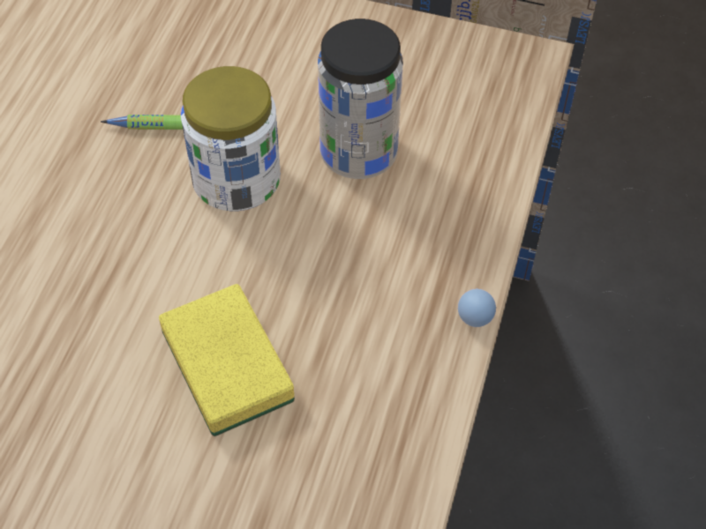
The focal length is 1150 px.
Query: Compute the norm of the vector from the spot at pixel [349, 75] to the spot at pixel [612, 77]. Report lengths in cm. Number only.
Result: 124.1
Query: how far is the jar at pixel [359, 98] from the sponge at pixel [227, 359] in real life
Report lengths in cm. Number only.
Result: 24.9
Query: Need depth of the jar at pixel [359, 98] from the camera. Report lengths in cm. Number only.
Result: 98.4
Query: What's farther from the viewpoint: the spot at pixel [612, 77] or the sponge at pixel [227, 359]?
Result: spot at pixel [612, 77]
Query: How far away from the viewer does the spot at pixel [60, 122] sit (cm)? Number only.
Result: 112.0
Query: Could you tell me how far apart the spot at pixel [229, 160] and the ball at pixel [476, 308] really are (cm)? Number only.
Result: 24.7
Query: Give the depth of the ball at pixel [476, 308] relative to the camera. Report lengths in cm. Number only.
Result: 96.6
